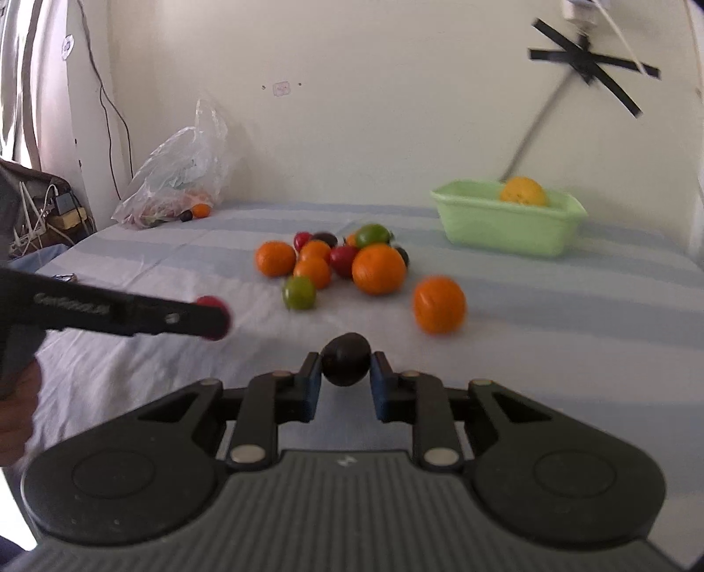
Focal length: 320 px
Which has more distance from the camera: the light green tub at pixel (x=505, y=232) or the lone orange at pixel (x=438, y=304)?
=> I think the light green tub.
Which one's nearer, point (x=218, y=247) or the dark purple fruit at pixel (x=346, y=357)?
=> Should be the dark purple fruit at pixel (x=346, y=357).
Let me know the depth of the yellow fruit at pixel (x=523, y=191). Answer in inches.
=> The camera is 13.8 in from the yellow fruit at pixel (x=523, y=191).
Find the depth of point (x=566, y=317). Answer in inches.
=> 8.0 in or so.
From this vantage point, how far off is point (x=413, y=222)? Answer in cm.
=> It's about 42.2 cm away.
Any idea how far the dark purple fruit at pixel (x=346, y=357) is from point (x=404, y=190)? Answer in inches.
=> My estimate is 17.2 in.
